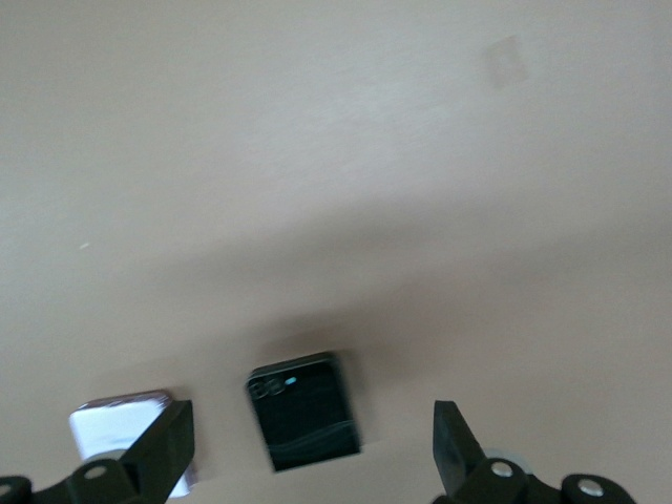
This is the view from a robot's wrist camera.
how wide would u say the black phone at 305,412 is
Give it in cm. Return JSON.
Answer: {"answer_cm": 6.9}
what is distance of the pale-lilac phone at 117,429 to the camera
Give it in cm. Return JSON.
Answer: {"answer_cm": 30.6}
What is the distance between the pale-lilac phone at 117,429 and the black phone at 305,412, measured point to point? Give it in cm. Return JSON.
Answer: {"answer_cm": 14.4}
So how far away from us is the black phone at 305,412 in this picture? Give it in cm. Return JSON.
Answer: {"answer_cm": 30.2}
